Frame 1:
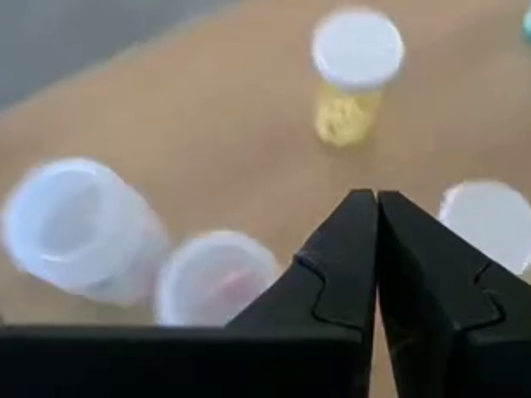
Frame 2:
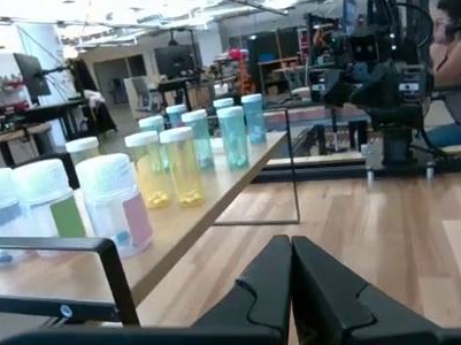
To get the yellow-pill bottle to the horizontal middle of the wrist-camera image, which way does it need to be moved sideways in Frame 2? Right.
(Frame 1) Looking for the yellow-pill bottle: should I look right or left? Right.
